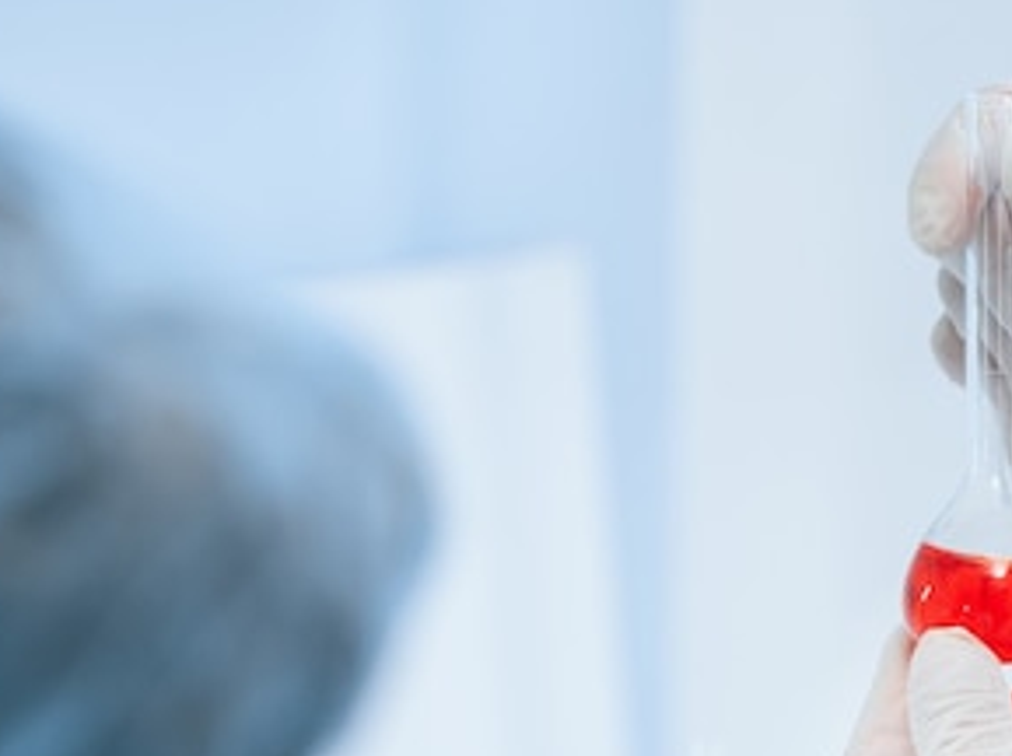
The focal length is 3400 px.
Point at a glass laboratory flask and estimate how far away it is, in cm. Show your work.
Position in the image: (996, 502)
Edge pixels: (989, 96), (1010, 663)
Apparent size = sqrt((1010 - 989)^2 + (663 - 96)^2) = 567 px
Physical size ≈ 14.2 cm
Distance = focal length * physical size / apparent size = 3400 * 14.2 / 567 = 85.1 cm
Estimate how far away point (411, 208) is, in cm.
104.2
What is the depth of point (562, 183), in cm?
116.2
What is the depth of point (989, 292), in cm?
87.2
